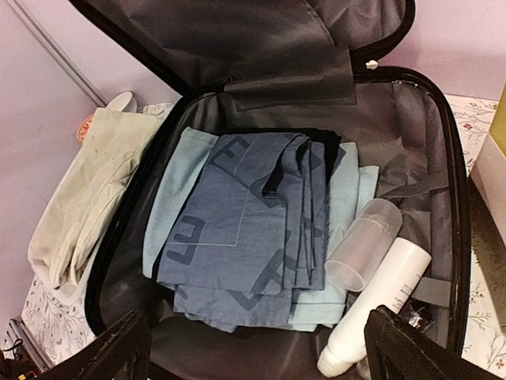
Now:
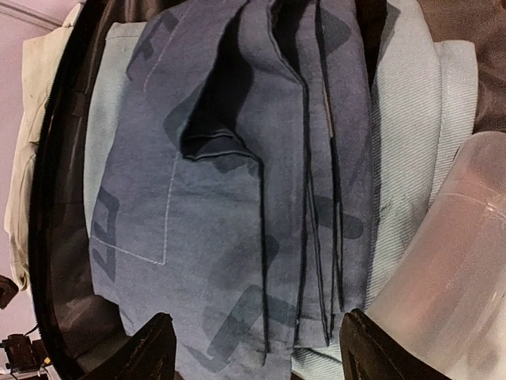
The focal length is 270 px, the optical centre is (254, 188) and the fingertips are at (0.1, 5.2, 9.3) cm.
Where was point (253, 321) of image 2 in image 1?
[278, 266]
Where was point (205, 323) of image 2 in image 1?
[255, 270]
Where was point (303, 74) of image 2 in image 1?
[302, 176]
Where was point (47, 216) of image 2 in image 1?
[121, 232]
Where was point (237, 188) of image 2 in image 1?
[276, 212]
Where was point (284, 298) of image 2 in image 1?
[291, 256]
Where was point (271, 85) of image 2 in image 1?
[291, 178]
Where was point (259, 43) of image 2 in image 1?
[290, 162]
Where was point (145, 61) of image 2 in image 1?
[229, 158]
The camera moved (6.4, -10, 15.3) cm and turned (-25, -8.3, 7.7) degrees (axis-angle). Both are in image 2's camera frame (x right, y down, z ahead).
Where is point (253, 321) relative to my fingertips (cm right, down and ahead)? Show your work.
Same point in image 1: (278, 266)
Lens distortion: large, but it mostly cancels out here
Corrected for the turn = (278, 266) rotated by (25, 8.3, -7.7) degrees = (320, 140)
Disparity in y = 140 - 321 = -181 px
Pixels from centre = 140 - 188 = -48 px
Depth = (focal length * move down - pixels from centre * move ahead) / disparity = (270 * (-10) - (-48) * 15.3) / (-181) = (-2700 - (-734.4)) / (-181) = -1965.6 / (-181) = 10.9 cm
Right of the camera ≈ 0.0 cm
Down from the camera ≈ 5.8 cm
Offset = (right, down, depth) - fingertips = (0.0, 5.8, 10.9) - (0.1, 5.2, 9.3) = (-0.1, 0.6, 1.6) cm
Between the fingers? maybe
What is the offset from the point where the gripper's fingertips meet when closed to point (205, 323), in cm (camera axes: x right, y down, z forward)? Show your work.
Same point in image 1: (255, 270)
Lens distortion: large, but it mostly cancels out here
Corrected for the turn = (255, 270) rotated by (25, 8.3, -7.7) degrees = (297, 146)
Disparity in y = 146 - 323 = -177 px
Pixels from centre = 146 - 188 = -42 px
Depth = (focal length * move down - pixels from centre * move ahead) / disparity = (270 * (-10) - (-42) * 15.3) / (-177) = (-2700 - (-642.6)) / (-177) = -2057.4 / (-177) = 11.6 cm
Right of the camera ≈ -2.3 cm
Down from the camera ≈ 6.4 cm
Offset = (right, down, depth) - fingertips = (-2.3, 6.4, 11.6) - (0.1, 5.2, 9.3) = (-2.4, 1.2, 2.3) cm
Between the fingers? no
